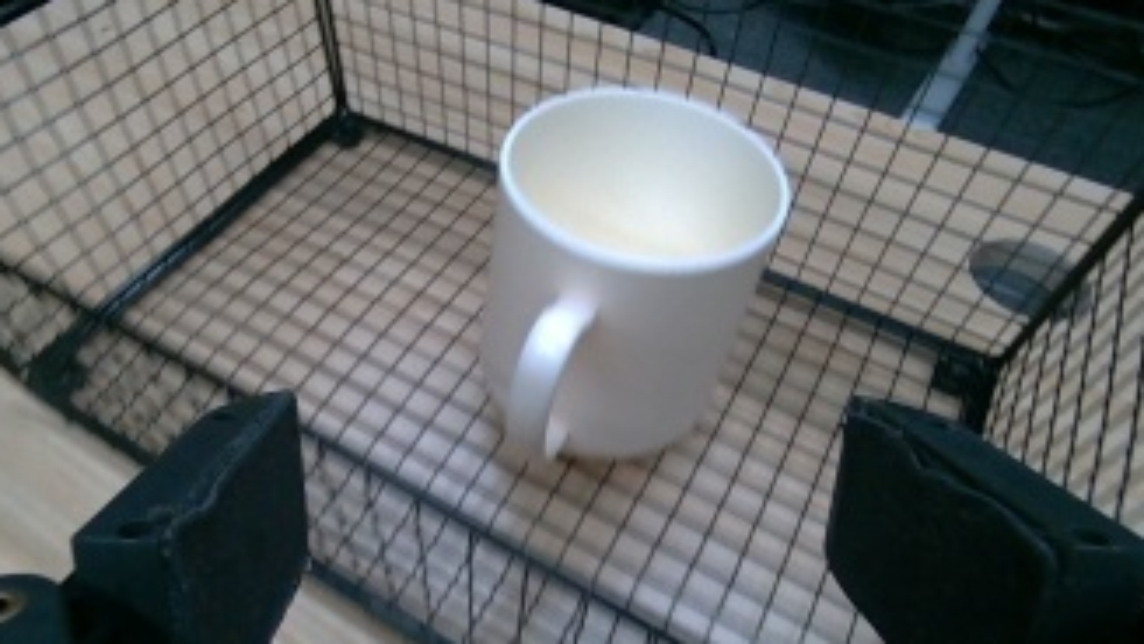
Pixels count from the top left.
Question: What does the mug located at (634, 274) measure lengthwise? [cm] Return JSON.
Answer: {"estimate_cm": 11.5}

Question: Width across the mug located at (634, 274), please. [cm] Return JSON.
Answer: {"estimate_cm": 7.4}

